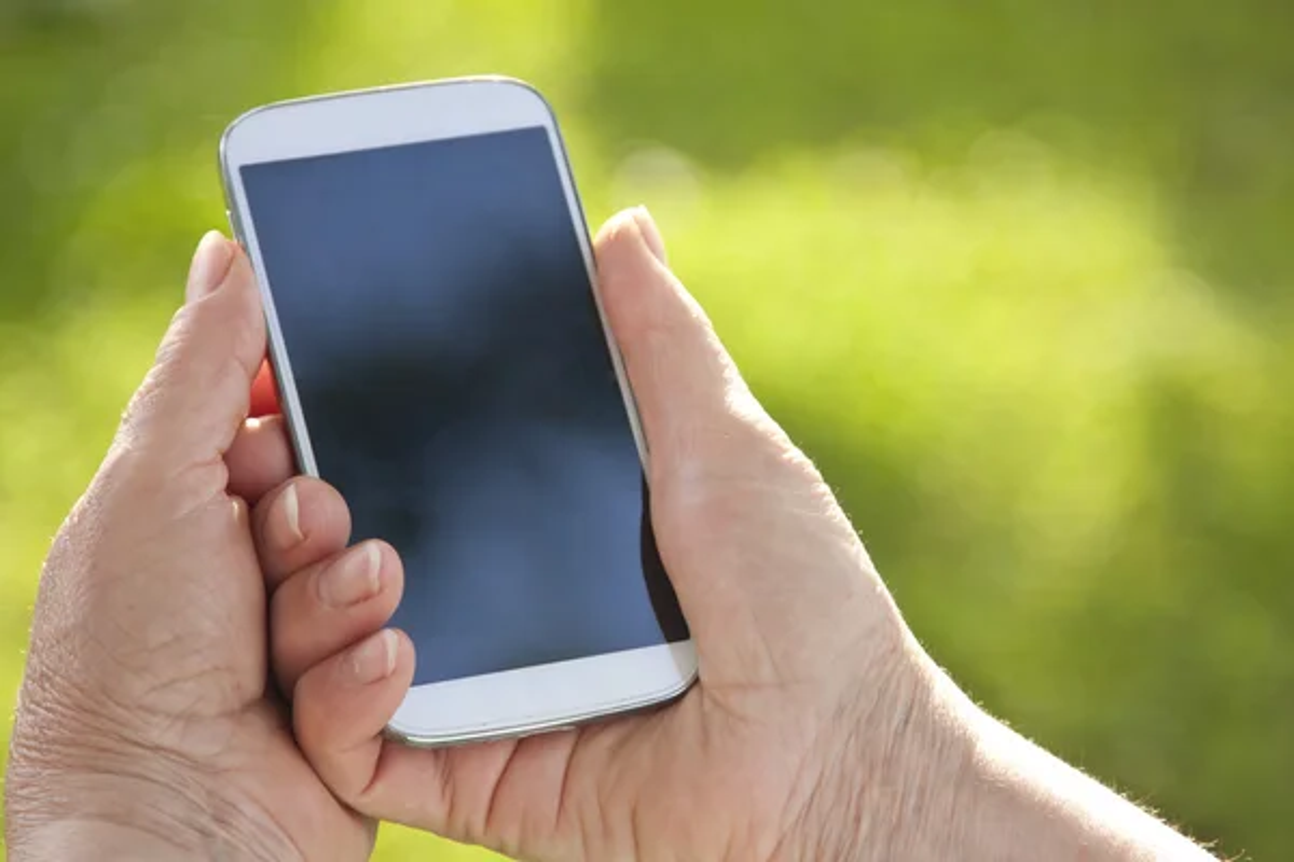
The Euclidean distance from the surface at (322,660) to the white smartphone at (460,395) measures seven centimetres.
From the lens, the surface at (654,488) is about fifty-four centimetres away.
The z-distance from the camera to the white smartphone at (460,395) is fifty-five centimetres.
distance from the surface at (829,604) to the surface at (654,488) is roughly four centimetres
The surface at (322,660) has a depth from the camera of fifty-one centimetres.
